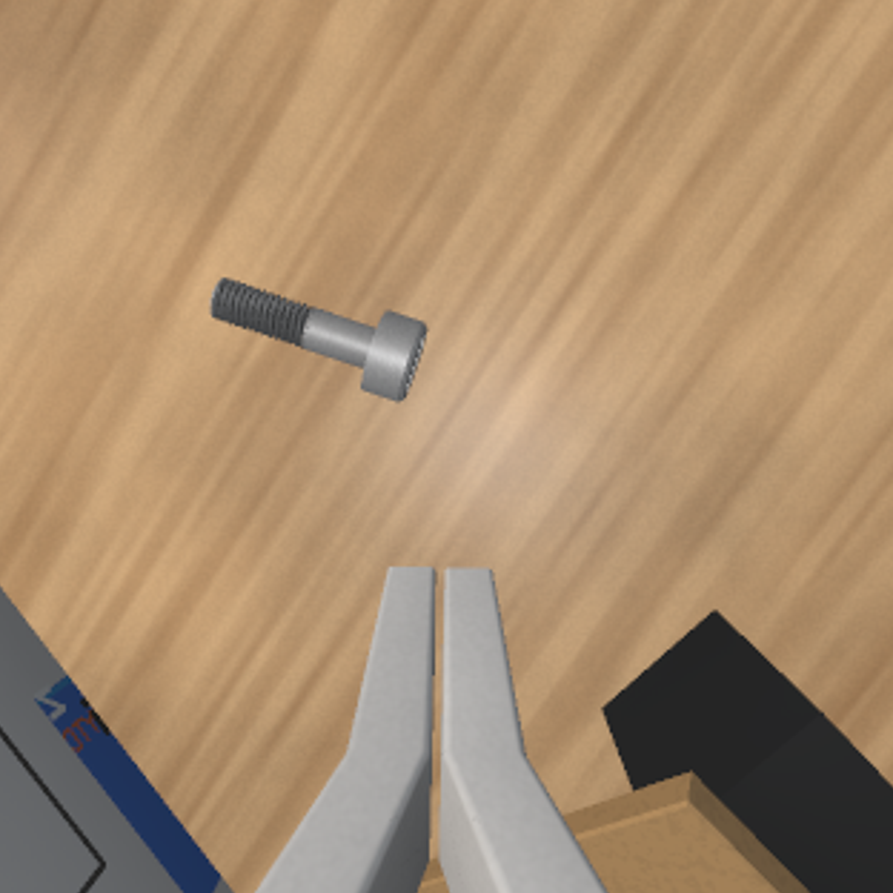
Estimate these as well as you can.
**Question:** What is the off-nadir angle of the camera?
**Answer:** 6°

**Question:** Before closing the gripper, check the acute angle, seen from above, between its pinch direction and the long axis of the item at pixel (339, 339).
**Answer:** 17°

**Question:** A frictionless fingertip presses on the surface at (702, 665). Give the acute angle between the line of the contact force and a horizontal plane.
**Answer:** 0°

